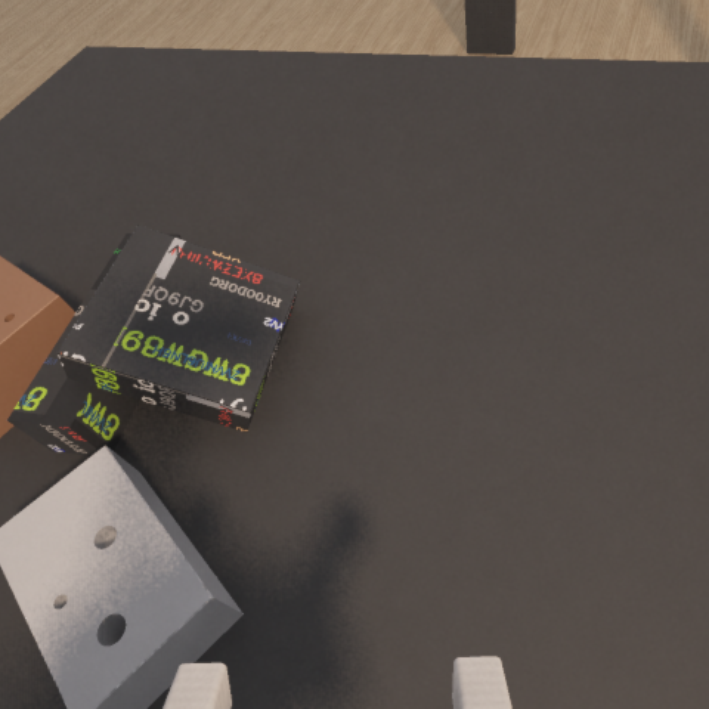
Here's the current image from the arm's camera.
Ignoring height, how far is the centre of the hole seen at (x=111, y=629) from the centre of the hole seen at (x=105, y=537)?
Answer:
~34 mm
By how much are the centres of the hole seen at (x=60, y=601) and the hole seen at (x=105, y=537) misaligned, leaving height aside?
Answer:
~24 mm
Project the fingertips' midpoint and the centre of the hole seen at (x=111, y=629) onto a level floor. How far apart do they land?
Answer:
~98 mm
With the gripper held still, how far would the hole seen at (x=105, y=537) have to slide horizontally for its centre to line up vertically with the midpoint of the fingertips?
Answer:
~120 mm
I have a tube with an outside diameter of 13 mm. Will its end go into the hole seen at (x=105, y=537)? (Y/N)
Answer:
N
